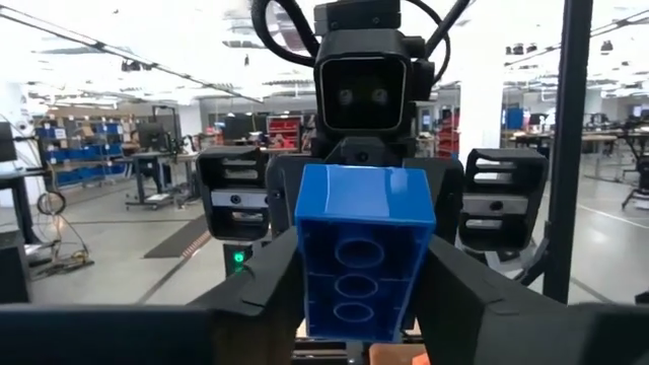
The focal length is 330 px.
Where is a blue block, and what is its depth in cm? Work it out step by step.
Location: (363, 209)
Edges: (300, 250), (423, 256)
Size in pixels = sqrt((423 - 300)^2 + (256 - 250)^2) = 123 px
Actual size ≈ 3.2 cm
Distance = focal length * actual size / size in pixels = 330 * 3.2 / 123 = 8.6 cm
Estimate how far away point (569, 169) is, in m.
0.599
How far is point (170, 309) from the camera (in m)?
0.035
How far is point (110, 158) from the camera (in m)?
5.482
